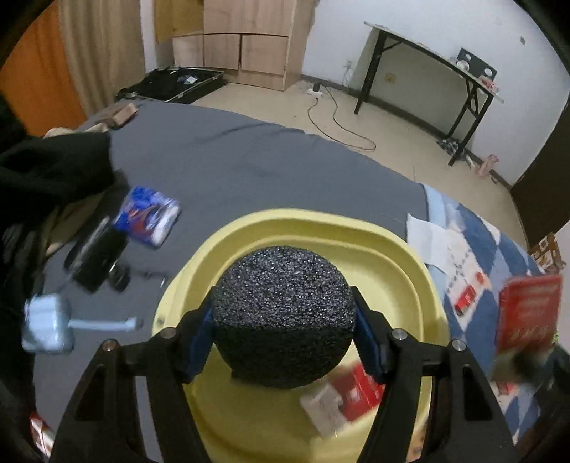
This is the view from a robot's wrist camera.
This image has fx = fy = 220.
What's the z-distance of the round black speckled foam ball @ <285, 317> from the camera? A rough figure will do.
The round black speckled foam ball @ <285, 317> sits 88 mm from the camera.
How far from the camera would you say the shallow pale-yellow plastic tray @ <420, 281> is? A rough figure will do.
The shallow pale-yellow plastic tray @ <420, 281> lies at roughly 194 mm from the camera.
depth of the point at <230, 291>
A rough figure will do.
The depth of the point at <230, 291> is 94 mm.
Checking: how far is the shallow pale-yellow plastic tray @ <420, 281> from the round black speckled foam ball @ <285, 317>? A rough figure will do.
Going straight from the shallow pale-yellow plastic tray @ <420, 281> to the round black speckled foam ball @ <285, 317> covers 178 mm.
